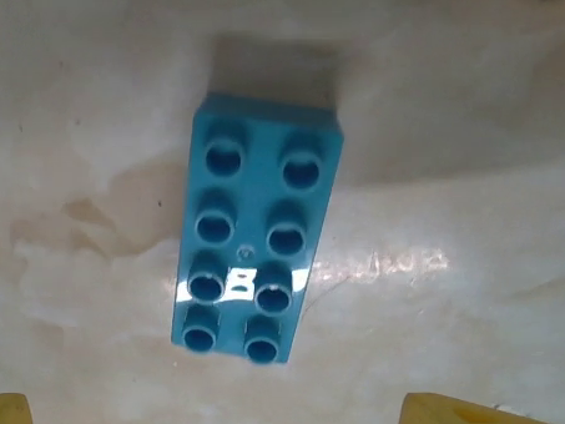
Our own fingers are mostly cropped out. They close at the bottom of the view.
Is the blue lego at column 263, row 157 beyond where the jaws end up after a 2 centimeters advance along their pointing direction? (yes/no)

Yes

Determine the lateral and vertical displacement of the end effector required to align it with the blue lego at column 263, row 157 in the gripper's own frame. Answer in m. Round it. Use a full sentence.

In the end effector's frame, pointing the fingers straight at the blue lego at column 263, row 157 calls for a shift of 0.01 meters right and 0.04 meters up.

